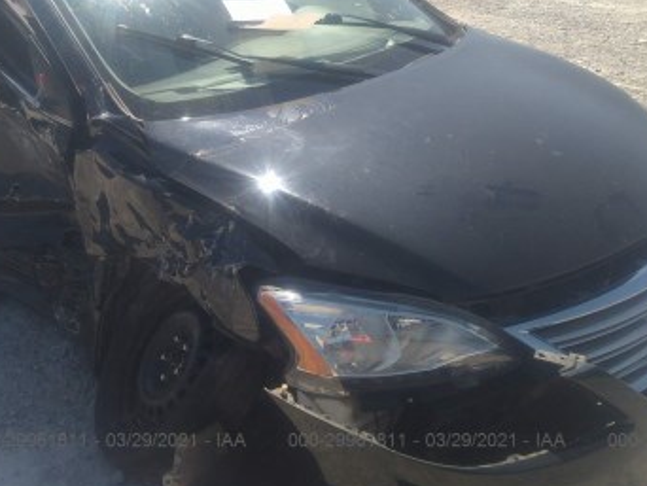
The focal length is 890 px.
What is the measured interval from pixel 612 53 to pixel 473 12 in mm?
2607

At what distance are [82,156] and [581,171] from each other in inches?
57.8

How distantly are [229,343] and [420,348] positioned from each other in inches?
20.0

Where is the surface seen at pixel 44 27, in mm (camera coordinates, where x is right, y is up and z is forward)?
(-897, 693, 2783)

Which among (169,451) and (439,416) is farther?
(169,451)

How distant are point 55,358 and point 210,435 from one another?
1.44 meters

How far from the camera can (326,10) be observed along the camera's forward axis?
3421mm

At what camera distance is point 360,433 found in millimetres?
2004

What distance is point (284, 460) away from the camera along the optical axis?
2172 millimetres

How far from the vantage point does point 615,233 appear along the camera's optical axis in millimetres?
2383

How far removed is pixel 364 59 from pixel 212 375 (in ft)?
4.43

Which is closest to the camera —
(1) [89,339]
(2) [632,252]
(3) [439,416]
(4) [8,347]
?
(3) [439,416]

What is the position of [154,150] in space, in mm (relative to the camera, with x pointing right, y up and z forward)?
(-479, 262, 2474)

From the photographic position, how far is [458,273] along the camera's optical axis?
2140 millimetres

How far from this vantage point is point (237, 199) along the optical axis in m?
2.27

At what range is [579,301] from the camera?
219cm

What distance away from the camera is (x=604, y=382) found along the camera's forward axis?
210 centimetres

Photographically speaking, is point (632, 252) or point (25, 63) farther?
point (25, 63)

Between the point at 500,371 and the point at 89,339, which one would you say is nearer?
the point at 500,371

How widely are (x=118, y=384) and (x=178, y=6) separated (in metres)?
1.30

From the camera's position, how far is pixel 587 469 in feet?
6.81

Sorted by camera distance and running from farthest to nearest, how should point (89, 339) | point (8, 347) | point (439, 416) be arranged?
1. point (8, 347)
2. point (89, 339)
3. point (439, 416)

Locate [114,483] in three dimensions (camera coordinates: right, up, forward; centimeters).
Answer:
(-67, -77, 285)
